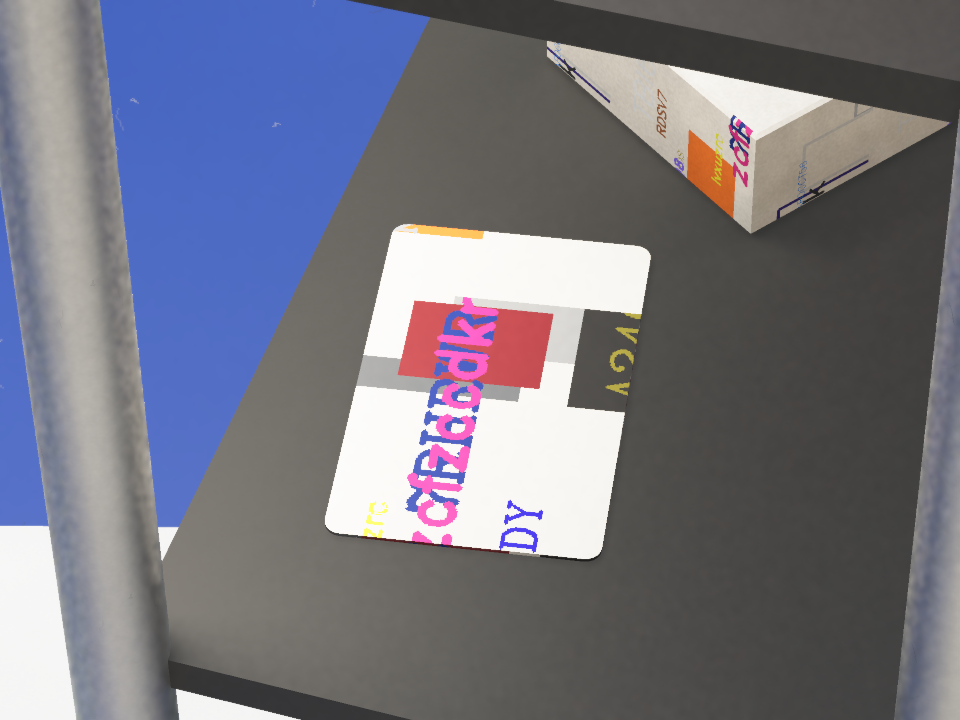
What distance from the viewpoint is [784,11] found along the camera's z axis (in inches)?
22.13

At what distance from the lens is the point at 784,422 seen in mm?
752

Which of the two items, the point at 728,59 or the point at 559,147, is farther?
the point at 559,147

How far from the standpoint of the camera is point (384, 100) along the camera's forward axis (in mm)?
1104

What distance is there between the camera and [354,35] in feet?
3.69

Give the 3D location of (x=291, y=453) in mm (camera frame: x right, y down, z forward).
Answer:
(-37, 18, 748)

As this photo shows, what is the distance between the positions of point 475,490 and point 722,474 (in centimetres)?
4.8

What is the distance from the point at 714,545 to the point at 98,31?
0.19 meters

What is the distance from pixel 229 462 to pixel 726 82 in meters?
0.13

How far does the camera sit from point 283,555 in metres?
0.73

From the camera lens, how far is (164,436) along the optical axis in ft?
3.33

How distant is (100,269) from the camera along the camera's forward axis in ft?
2.07

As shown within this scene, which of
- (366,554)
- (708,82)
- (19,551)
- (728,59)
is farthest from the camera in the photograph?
(19,551)

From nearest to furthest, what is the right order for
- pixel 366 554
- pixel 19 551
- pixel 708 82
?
pixel 366 554
pixel 708 82
pixel 19 551

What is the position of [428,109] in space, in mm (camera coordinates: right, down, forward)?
(-11, -54, 817)

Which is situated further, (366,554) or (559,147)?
(559,147)

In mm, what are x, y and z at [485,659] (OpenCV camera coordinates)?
(1, 56, 712)

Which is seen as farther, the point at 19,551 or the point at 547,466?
the point at 19,551

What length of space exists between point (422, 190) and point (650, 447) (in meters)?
0.09

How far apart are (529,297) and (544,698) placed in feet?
0.34

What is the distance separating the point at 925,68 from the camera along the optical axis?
1.814ft

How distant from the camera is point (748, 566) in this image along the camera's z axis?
2.384 feet
